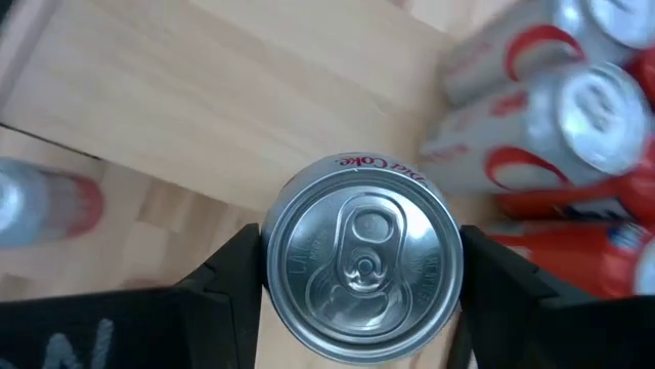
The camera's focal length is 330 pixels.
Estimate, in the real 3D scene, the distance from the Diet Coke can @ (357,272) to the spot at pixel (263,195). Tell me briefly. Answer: Roughly 0.151 m.
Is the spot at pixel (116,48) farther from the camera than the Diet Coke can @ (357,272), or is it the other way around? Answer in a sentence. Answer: My answer is the spot at pixel (116,48).
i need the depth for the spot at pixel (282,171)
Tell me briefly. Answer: About 0.236 m from the camera.
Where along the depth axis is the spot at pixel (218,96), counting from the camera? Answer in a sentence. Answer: It's 0.228 m away.
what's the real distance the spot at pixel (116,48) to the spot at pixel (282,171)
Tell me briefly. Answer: Just about 0.133 m.
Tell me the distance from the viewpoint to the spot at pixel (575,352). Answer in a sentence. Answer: Its depth is about 0.051 m.
